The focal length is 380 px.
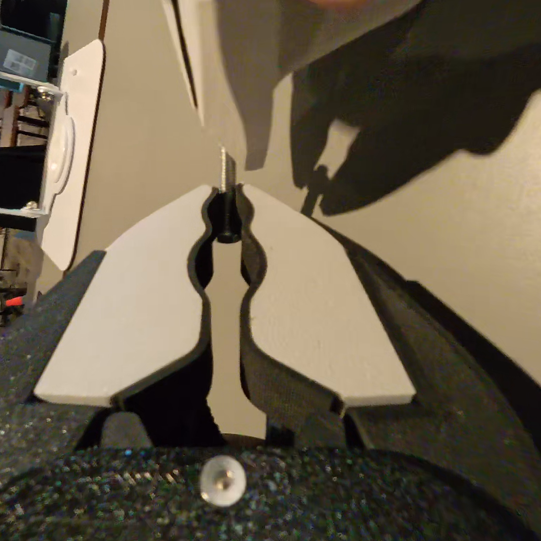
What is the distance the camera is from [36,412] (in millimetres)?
61

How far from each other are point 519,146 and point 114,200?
258 millimetres

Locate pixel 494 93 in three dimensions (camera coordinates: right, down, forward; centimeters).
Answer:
(5.7, -4.7, 10.1)

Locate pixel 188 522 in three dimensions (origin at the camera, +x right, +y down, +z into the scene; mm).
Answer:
(-10, 30, 50)

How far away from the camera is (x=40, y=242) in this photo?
0.439 m

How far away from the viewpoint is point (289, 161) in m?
0.152

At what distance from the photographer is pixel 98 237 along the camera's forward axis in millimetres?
301

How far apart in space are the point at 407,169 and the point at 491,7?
0.046 metres

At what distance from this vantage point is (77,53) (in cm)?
36.4

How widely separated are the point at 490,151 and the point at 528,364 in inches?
2.06

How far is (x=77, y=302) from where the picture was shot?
7.8 centimetres

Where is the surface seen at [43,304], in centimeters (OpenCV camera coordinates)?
(-4.9, 0.7, 7.7)

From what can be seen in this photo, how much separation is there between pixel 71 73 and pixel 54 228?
17.1cm

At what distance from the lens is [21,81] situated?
356mm

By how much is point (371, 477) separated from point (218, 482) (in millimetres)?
20

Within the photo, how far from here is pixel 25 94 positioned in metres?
2.963

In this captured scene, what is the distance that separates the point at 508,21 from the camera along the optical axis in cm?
9.9
